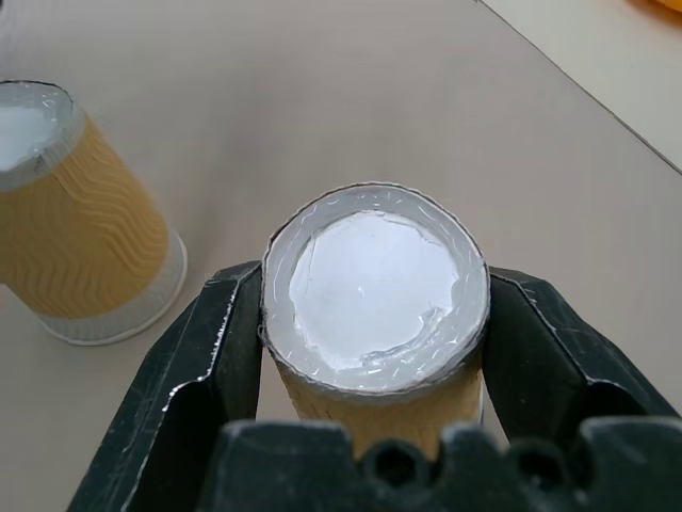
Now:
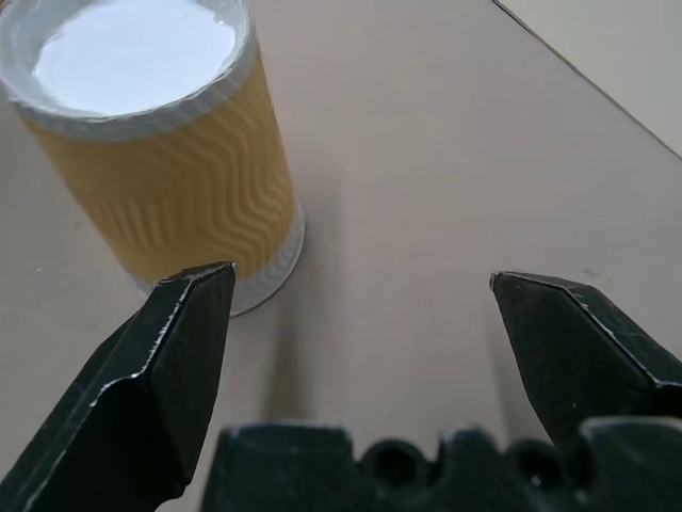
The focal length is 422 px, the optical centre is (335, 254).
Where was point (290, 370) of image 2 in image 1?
out of view
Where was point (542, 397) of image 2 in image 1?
on the gripper
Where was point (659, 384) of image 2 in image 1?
on the gripper
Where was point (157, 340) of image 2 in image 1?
on the gripper
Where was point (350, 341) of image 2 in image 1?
out of view
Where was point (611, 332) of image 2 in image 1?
on the gripper
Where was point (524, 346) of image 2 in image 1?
on the gripper
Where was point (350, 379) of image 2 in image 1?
out of view
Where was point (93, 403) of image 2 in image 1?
on the gripper
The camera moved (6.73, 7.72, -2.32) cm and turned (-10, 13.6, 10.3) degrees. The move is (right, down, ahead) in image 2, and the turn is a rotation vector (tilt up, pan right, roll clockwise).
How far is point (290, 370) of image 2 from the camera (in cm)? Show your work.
Match in image 1: out of view, so can't triangulate
Estimated depth ≈ 15.3 cm
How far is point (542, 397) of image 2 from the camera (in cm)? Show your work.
Match in image 1: it moves with the camera, so can't triangulate
Estimated depth ≈ 8.2 cm
